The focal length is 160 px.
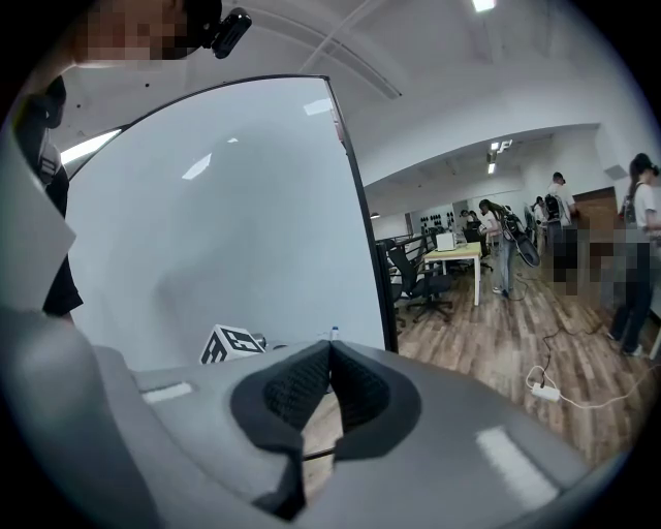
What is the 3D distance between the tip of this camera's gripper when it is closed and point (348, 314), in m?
0.278

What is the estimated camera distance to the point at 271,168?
302mm

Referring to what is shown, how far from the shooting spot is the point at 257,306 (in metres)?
0.309

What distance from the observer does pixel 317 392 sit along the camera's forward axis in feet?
0.285

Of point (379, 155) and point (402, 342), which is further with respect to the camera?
point (379, 155)

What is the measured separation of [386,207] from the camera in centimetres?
394.6

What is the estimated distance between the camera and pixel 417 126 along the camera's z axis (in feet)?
5.527

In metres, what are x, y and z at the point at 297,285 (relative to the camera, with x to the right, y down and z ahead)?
(-0.075, 0.052, 0.333)

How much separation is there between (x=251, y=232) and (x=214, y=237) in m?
0.081

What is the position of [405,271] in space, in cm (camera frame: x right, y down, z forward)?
(104.8, 13.2, 211.1)

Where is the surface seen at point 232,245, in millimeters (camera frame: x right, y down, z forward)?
(-206, -35, 290)

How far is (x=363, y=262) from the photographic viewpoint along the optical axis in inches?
14.72

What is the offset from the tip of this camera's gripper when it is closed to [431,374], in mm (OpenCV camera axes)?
(55, 2, -48)

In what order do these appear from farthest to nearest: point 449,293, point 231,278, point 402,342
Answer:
point 449,293 > point 402,342 > point 231,278

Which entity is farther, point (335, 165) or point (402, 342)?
point (402, 342)

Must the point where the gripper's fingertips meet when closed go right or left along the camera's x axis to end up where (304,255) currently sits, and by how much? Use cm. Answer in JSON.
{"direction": "left", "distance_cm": 5.4}

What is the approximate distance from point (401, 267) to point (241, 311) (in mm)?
2160

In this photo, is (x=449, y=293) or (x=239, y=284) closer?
(x=239, y=284)

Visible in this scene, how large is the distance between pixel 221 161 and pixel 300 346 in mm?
400

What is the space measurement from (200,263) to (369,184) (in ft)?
9.653

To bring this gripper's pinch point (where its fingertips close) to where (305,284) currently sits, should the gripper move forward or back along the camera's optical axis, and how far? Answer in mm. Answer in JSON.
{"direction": "forward", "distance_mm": 231}

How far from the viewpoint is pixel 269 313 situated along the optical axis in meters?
0.317

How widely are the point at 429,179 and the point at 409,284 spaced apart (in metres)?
3.326

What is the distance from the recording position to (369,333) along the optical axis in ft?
1.279

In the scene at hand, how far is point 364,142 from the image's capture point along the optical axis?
7.739 feet

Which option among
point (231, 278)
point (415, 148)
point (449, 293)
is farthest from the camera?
point (449, 293)

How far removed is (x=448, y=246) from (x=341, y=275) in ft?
8.143
